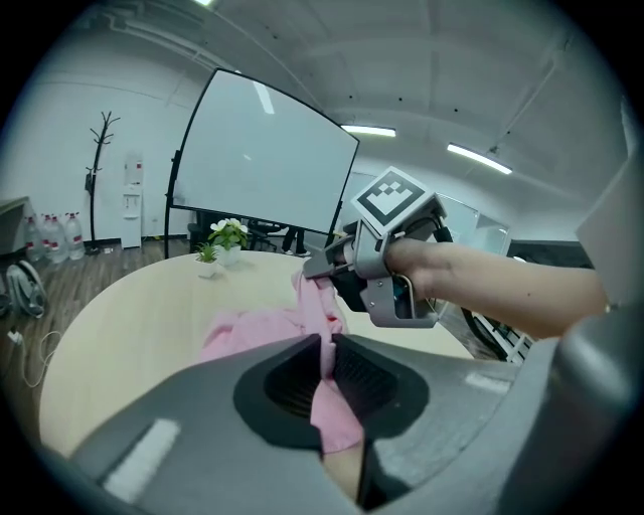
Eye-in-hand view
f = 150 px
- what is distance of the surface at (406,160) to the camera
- 303.9 centimeters
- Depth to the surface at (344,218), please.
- 390.3 centimeters
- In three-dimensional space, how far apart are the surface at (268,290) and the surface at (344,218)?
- 376.1 centimeters
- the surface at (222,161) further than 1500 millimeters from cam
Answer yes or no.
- No
